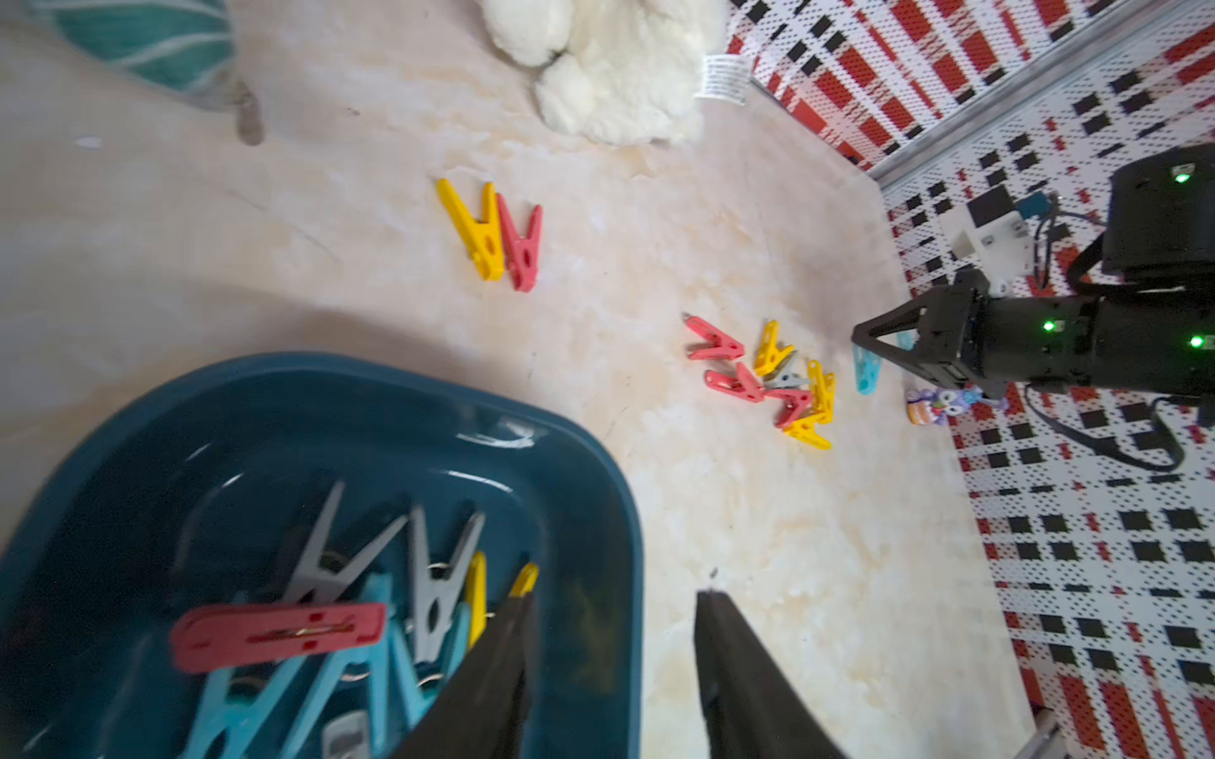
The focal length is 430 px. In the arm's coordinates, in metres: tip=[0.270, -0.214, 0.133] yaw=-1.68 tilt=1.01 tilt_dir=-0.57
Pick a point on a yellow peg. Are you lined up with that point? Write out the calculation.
Yellow peg: at (474, 583)
Going straight down, the gripper lands at: (466, 593)
Offset right in the image ≈ 0.003 m
Offset up in the image ≈ 0.003 m
Image right, in the arm's axes = (cos(yaw), sin(yaw)) = (cos(-1.68), sin(-1.68)) = (-0.109, -0.994)
Image up, in the arm's axes = (-sin(yaw), cos(yaw)) = (0.994, -0.109)
Move = offset right × image right + offset up × image up = 0.003 × (-0.109, -0.994) + 0.003 × (0.994, -0.109) = (0.003, -0.003) m
New position = tip + move = (0.270, -0.214) + (0.003, -0.003) = (0.273, -0.217) m
Distance to move = √(0.003² + (-0.003)²) = 0.004 m
Lined up (within 0.02 m)? 0.004 < 0.02, so yes
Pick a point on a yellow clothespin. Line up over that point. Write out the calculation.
Yellow clothespin: at (478, 233)
Going straight down, the gripper lands at: (466, 593)
Offset right in the image ≈ -0.016 m (measured in the arm's xy plane; from this camera angle, the point appears right of the landing spot)
Offset up in the image ≈ 0.164 m
Image right, in the arm's axes = (cos(yaw), sin(yaw)) = (cos(-1.68), sin(-1.68)) = (-0.109, -0.994)
Image up, in the arm's axes = (-sin(yaw), cos(yaw)) = (0.994, -0.109)
Move = offset right × image right + offset up × image up = -0.016 × (-0.109, -0.994) + 0.164 × (0.994, -0.109) = (0.165, -0.002) m
New position = tip + move = (0.270, -0.214) + (0.165, -0.002) = (0.435, -0.216) m
Distance to move = √(0.165² + (-0.002)²) = 0.165 m
Lined up before moving (within 0.02 m)? 0.165 ≥ 0.02, so no
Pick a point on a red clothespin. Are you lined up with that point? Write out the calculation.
Red clothespin: at (521, 246)
Going straight down, the gripper lands at: (466, 593)
Offset right in the image ≈ 0.008 m
Offset up in the image ≈ 0.166 m
Image right, in the arm's axes = (cos(yaw), sin(yaw)) = (cos(-1.68), sin(-1.68)) = (-0.109, -0.994)
Image up, in the arm's axes = (-sin(yaw), cos(yaw)) = (0.994, -0.109)
Move = offset right × image right + offset up × image up = 0.008 × (-0.109, -0.994) + 0.166 × (0.994, -0.109) = (0.164, -0.026) m
New position = tip + move = (0.270, -0.214) + (0.164, -0.026) = (0.434, -0.240) m
Distance to move = √(0.164² + (-0.026)²) = 0.166 m
Lined up (within 0.02 m)? 0.166 ≥ 0.02, so no
